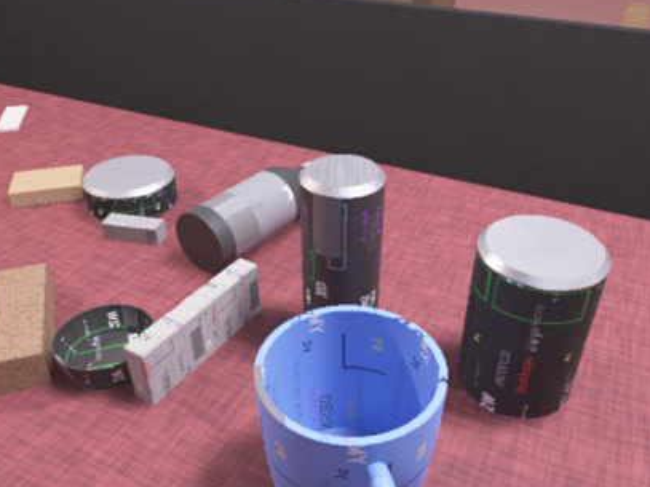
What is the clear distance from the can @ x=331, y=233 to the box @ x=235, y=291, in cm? 4cm
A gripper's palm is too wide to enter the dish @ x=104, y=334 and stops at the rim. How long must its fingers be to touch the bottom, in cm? 2cm
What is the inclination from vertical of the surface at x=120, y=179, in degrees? 90°
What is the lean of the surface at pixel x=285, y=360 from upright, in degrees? 2°
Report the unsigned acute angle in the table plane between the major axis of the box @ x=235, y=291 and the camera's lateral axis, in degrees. 58°
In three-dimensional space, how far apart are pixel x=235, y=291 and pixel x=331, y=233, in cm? 10cm
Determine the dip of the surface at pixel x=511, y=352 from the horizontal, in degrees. 90°
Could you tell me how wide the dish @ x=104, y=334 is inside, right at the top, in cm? 6cm
